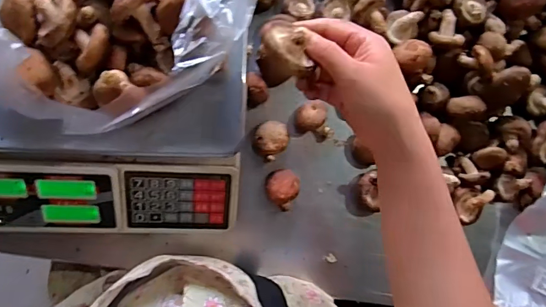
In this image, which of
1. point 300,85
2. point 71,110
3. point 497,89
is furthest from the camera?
point 497,89

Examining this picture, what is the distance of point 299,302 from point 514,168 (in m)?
0.33

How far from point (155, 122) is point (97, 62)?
0.09 metres

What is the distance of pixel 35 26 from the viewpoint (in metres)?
0.40

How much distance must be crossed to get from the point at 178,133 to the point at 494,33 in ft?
1.37

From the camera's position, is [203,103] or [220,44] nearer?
[220,44]

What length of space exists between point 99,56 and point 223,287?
9.53 inches

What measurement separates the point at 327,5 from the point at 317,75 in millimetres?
224

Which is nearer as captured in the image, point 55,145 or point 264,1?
point 55,145

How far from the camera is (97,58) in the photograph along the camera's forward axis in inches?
15.72

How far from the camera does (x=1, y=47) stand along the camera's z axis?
9.93 inches

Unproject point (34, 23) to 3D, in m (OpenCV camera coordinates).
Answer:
(-0.217, -0.118, 0.399)

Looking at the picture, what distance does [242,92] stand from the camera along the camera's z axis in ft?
1.54

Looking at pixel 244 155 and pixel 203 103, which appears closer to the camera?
pixel 203 103

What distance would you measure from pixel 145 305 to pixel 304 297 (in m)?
0.16

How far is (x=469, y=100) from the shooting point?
0.55 m

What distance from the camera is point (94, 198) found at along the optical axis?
47.6 cm

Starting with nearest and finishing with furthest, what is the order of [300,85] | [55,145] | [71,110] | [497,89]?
[71,110], [300,85], [55,145], [497,89]

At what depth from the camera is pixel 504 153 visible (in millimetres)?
561

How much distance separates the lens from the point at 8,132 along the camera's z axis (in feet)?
1.41

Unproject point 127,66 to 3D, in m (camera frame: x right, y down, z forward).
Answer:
(-0.138, -0.082, 0.415)

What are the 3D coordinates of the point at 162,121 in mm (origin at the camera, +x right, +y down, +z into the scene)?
(-118, -34, 467)

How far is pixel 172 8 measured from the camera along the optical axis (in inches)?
15.37
